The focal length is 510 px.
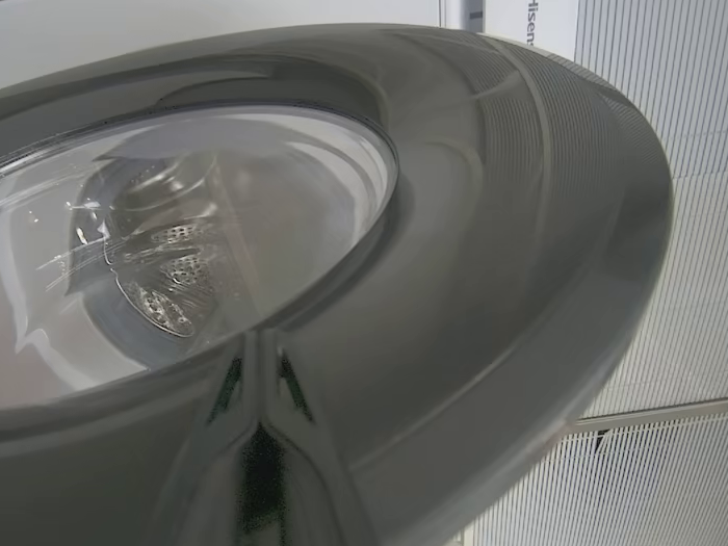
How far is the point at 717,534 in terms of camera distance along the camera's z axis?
2.03 metres

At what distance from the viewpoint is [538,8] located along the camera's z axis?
47.5 centimetres

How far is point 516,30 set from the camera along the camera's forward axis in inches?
18.90

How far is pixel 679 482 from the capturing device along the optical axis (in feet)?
6.24

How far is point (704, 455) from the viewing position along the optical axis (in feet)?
6.12
